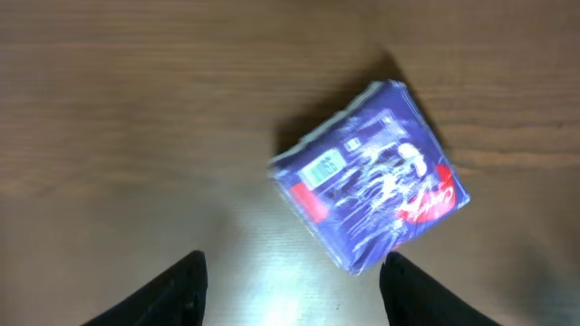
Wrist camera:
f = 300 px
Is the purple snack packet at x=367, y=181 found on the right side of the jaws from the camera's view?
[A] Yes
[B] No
A

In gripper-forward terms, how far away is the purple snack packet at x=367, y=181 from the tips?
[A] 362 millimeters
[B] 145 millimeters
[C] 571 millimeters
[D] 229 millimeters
B

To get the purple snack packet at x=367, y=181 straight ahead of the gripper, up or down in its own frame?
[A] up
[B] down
B

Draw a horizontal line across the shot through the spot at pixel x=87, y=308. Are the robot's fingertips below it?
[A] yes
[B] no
B

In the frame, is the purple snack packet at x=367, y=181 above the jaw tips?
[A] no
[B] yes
B

